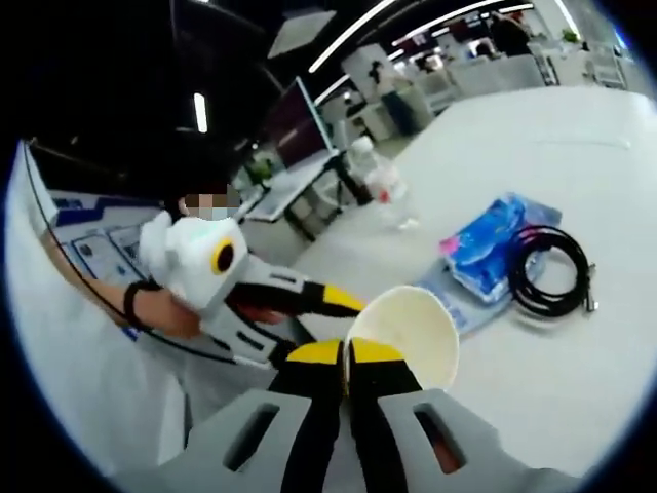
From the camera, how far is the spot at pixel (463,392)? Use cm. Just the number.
13.9
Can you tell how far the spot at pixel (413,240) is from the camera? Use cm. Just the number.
34.6
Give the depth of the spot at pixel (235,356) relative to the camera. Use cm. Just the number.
13.6
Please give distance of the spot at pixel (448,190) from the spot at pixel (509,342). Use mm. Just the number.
315
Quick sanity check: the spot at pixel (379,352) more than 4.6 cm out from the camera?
Yes.
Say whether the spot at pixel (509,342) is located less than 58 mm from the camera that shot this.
No.
